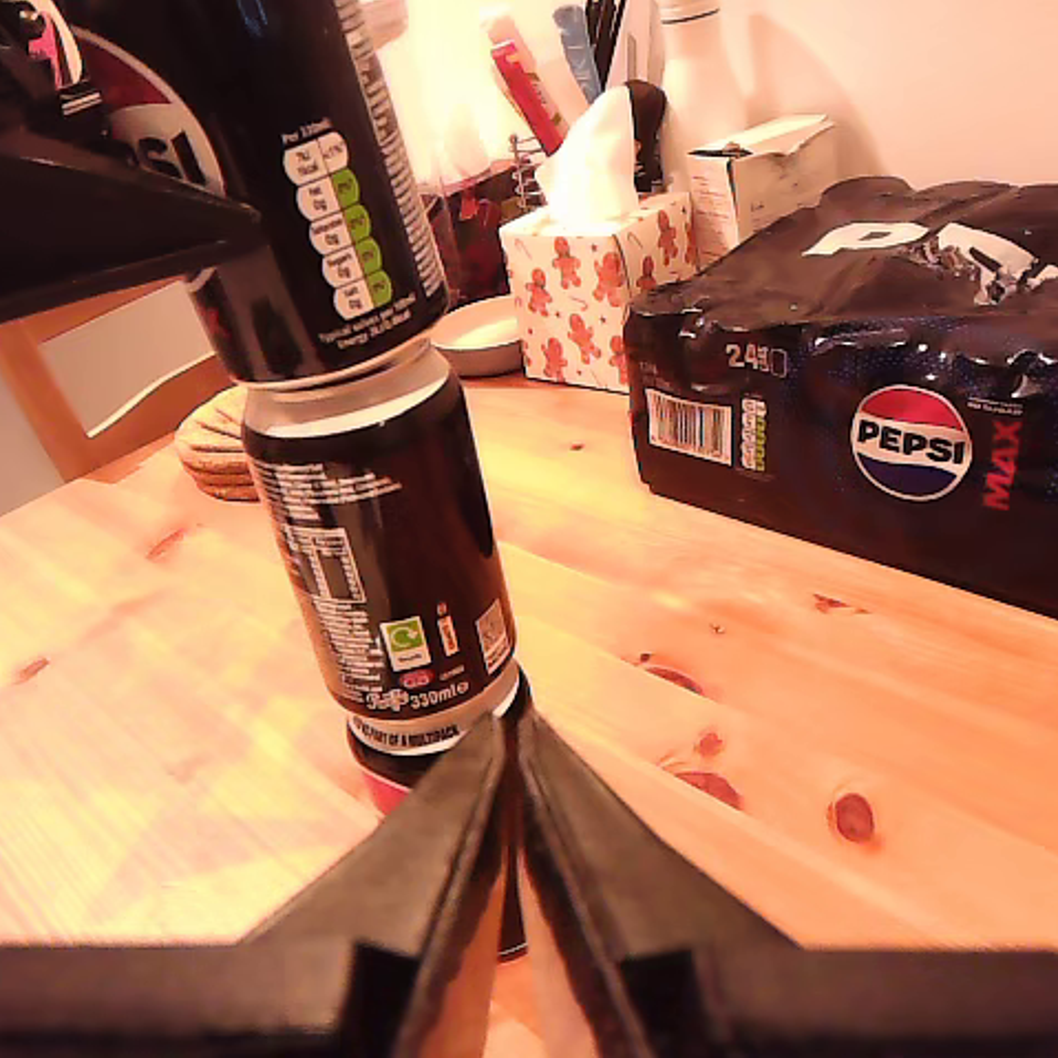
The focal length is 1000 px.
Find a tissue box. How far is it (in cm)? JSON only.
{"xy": [575, 279], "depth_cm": 72.2}
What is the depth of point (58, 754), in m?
0.53
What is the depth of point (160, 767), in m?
0.50
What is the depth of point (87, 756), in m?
0.52
